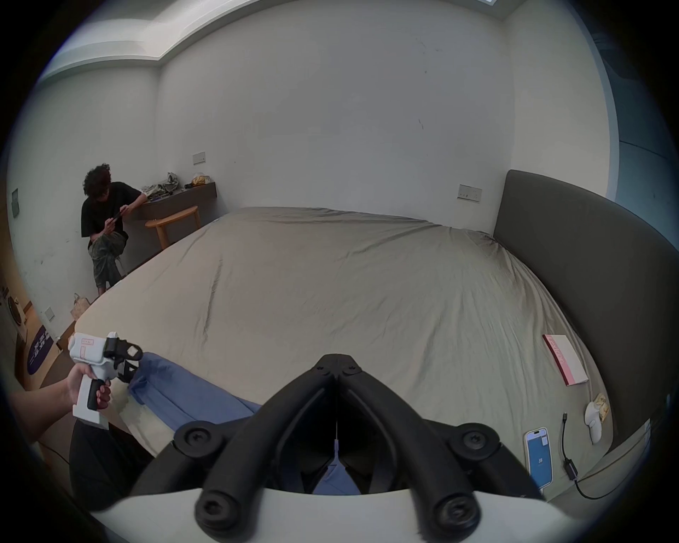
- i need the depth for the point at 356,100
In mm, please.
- Roughly 951 millimetres.
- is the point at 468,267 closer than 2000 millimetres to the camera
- Yep.
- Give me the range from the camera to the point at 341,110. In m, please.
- Somewhere near 1.01 metres.
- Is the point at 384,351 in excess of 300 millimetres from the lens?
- Yep.
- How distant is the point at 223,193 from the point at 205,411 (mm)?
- About 1707 millimetres apart.
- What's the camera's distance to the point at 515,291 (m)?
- Its depth is about 0.61 metres.
